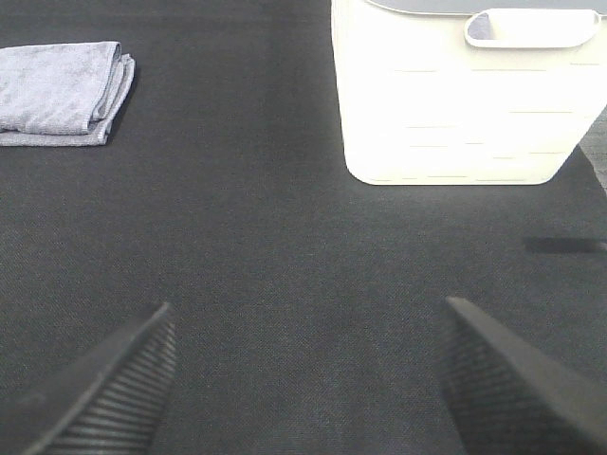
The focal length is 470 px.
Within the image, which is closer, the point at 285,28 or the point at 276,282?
the point at 276,282

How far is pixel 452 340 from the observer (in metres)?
0.110

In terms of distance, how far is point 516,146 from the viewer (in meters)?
0.424

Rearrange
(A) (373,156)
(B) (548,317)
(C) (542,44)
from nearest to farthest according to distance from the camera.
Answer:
(C) (542,44) < (B) (548,317) < (A) (373,156)

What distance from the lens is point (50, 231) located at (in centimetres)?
42.5

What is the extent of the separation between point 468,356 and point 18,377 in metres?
0.351

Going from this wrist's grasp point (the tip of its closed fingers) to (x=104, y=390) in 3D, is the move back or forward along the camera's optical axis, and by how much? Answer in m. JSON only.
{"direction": "back", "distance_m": 0.040}

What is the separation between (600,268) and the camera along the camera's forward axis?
41.6cm

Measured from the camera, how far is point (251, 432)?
12.78 inches

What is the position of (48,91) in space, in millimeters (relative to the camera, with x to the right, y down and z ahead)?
(-283, -133, 533)

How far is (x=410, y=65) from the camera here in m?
0.353

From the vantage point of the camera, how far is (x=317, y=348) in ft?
1.191

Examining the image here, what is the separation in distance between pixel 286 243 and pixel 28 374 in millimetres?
218

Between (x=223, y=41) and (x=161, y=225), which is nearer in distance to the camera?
(x=161, y=225)

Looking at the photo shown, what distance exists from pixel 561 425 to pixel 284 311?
321mm

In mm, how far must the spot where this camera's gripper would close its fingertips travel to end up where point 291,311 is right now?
266

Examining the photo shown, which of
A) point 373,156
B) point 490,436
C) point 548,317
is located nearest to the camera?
point 490,436

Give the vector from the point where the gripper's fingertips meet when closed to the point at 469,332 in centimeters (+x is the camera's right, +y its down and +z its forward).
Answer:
(3.5, -0.6, -2.0)

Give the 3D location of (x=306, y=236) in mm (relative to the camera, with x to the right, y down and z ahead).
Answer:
(3, 23, 429)

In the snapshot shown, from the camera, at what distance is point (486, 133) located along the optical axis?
409 millimetres

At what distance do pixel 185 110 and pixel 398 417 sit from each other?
0.384 meters

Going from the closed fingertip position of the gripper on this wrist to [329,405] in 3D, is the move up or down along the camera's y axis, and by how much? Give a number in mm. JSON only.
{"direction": "down", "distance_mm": 106}

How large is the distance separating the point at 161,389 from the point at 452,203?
395 mm

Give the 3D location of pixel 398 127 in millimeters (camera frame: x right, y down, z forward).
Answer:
(81, -71, 403)

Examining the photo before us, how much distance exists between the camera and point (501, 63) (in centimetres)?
35.0

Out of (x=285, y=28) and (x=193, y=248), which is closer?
(x=193, y=248)

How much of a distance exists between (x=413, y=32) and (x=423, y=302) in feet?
0.684
